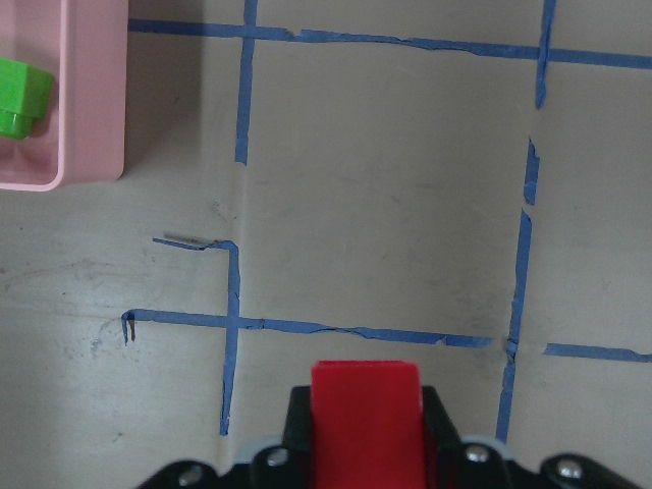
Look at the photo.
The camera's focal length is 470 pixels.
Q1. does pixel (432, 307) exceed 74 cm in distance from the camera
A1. No.

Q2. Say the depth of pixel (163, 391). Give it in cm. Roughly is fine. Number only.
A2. 42

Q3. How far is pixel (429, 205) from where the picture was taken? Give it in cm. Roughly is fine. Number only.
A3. 39

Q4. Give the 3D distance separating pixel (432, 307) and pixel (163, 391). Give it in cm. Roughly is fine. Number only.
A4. 25

